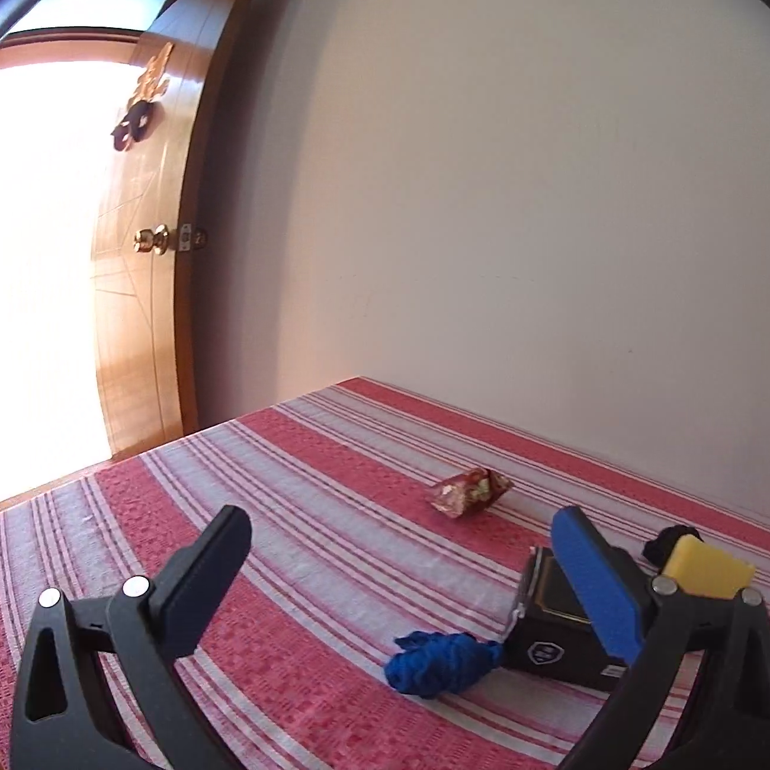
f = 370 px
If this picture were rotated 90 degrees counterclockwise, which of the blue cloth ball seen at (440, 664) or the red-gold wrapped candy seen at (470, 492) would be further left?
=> The red-gold wrapped candy.
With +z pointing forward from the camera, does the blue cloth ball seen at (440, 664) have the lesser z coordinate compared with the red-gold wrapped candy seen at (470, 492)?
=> Yes.
